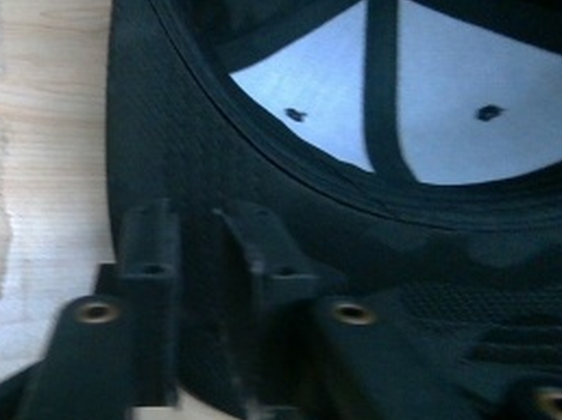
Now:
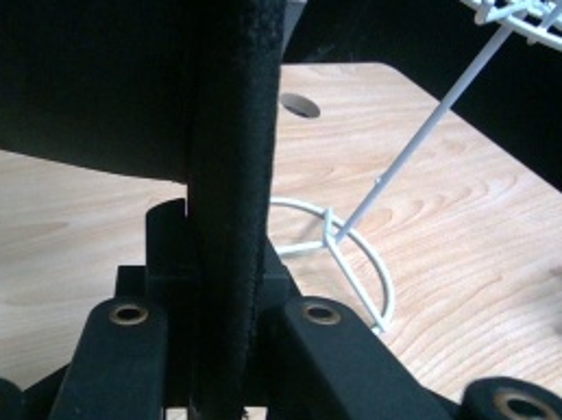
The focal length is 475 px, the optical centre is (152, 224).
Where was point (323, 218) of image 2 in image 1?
out of view
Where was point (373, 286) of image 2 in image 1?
out of view
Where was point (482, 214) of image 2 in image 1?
out of view
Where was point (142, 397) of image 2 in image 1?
on the gripper
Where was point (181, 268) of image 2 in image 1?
on the gripper
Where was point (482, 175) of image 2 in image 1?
out of view
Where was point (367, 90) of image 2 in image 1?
out of view
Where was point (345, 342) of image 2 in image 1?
on the gripper
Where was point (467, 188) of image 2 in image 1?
out of view
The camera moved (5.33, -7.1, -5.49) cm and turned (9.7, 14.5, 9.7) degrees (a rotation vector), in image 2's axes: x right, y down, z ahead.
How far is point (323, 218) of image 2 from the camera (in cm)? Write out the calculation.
In image 1: out of view, so can't triangulate
Depth by eye ≈ 39.7 cm
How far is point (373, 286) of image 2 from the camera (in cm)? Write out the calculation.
In image 1: out of view, so can't triangulate
Depth by eye ≈ 35.8 cm
